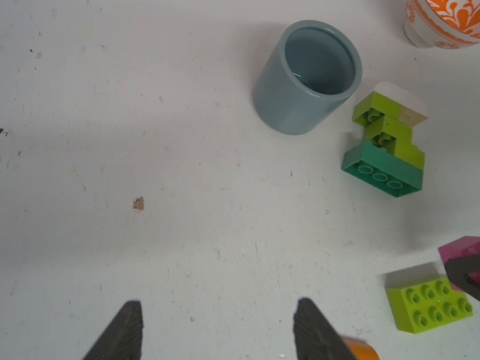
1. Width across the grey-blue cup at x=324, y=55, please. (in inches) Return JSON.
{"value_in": 2.7}
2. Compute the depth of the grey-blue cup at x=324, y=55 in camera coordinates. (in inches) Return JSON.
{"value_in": 11.1}
